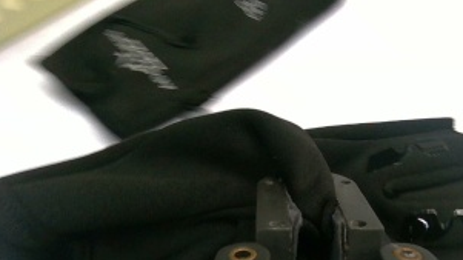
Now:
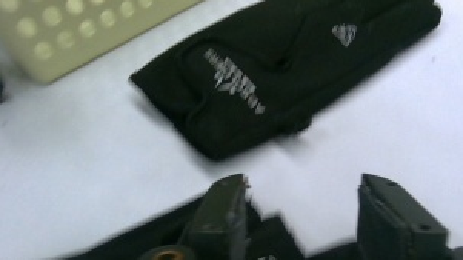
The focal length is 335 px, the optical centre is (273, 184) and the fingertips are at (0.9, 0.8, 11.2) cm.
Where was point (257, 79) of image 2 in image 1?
[165, 57]
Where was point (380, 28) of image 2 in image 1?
[283, 0]
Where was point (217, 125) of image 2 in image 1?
[126, 104]
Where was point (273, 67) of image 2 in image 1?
[180, 44]
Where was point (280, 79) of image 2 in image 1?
[187, 55]
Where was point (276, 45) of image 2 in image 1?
[182, 23]
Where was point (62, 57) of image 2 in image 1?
out of view
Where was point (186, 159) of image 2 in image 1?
[100, 138]
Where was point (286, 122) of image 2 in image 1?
[191, 96]
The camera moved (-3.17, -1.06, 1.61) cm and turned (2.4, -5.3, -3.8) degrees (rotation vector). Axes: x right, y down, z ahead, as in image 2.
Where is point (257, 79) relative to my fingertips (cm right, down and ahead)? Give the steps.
Same point in image 1: (165, 57)
Lens distortion: small
Corrected for the turn = (165, 57) rotated by (-2.4, 5.3, 3.8) degrees = (207, 70)
Shift in x = 207 − 257 = -50 px
Pixels from centre = 207 − 273 = -66 px
Depth = (focal length × move right − pixels from centre × move ahead) / shift = (335 × (-3.17) − (-66) × 1.61) / (-50) = (-1061.95 − (-106.26)) / (-50) = -955.69 / (-50) = 19.1 cm
Right of the camera = (x − centre x) × depth / focal length = (257 − 273) × 19.1 / 335 = -0.9 cm
Down from the camera = (y − centre y) × depth / focal length = (79 − 184) × 19.1 / 335 = -6.0 cm
Offset = (right, down, depth) − fingertips = (-0.9, -6.0, 19.1) − (0.9, 0.8, 11.2) = (-1.8, -6.8, 7.9) cm
Between the fingers? no
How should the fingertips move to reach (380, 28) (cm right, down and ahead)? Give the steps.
Same point in image 1: (283, 0)
Lens distortion: small
Corrected for the turn = (283, 0) rotated by (-2.4, 5.3, 3.8) degrees = (325, 18)
Shift in x = 325 − 380 = -55 px
Pixels from centre = 325 − 273 = 52 px
Depth = (focal length × move right − pixels from centre × move ahead) / shift = (335 × (-3.17) − 52 × 1.61) / (-55) = (-1061.95 − 83.72) / (-55) = -1145.67 / (-55) = 20.8 cm
Right of the camera = (x − centre x) × depth / focal length = (380 − 273) × 20.8 / 335 = 6.6 cm
Down from the camera = (y − centre y) × depth / focal length = (28 − 184) × 20.8 / 335 = -9.7 cm
Offset = (right, down, depth) − fingertips = (6.6, -9.7, 20.8) − (0.9, 0.8, 11.2) = (5.7, -10.5, 9.6) cm
Between the fingers? no
